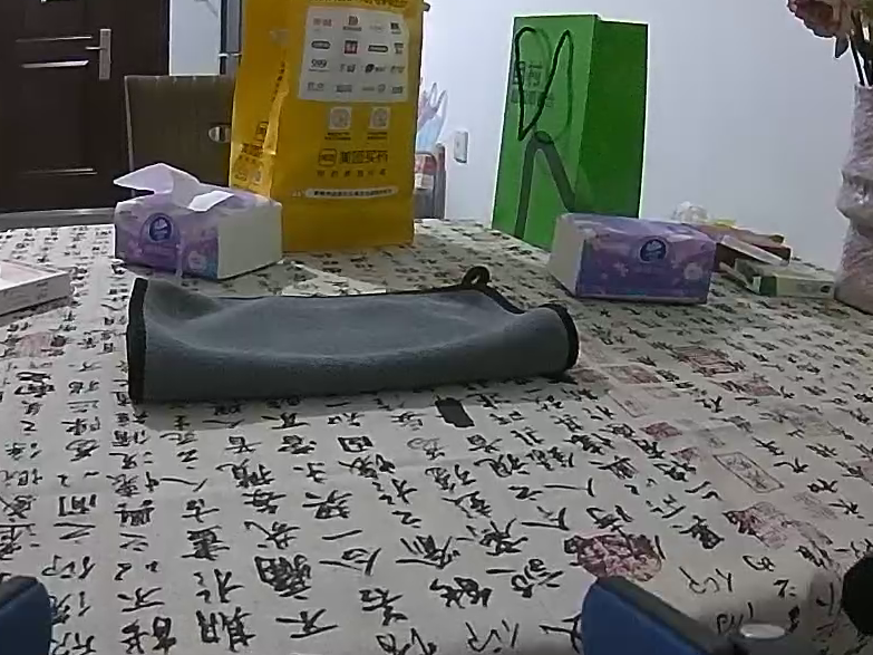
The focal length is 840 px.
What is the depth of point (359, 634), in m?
0.29
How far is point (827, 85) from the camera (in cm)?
91.1
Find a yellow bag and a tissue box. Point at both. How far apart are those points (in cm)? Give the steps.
Yellow bag: at (332, 25), depth ≈ 74.7 cm
Tissue box: at (604, 257), depth ≈ 70.0 cm
Offset in the image plane ≈ 33.2 cm
Depth offset = 74.7 - 70.0 = 4.7 cm
Distance = √(offset in the image plane² + depth offset²) = √(33.2² + 4.7²) = 33.5 cm
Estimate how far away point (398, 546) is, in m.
0.35
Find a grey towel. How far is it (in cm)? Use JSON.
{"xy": [190, 343], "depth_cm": 49.0}
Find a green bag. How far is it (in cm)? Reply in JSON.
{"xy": [574, 111], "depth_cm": 83.5}
